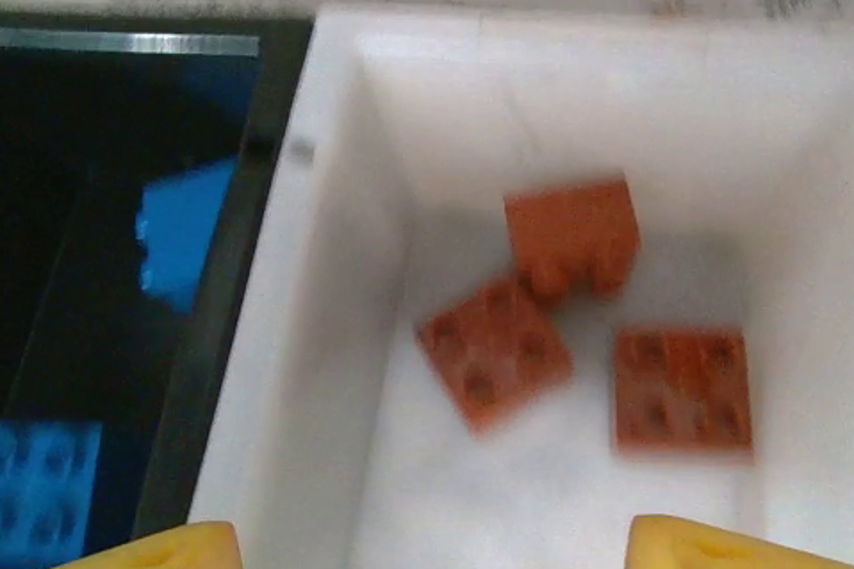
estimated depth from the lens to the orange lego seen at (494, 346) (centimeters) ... 17.9
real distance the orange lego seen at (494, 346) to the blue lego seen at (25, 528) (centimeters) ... 12.3
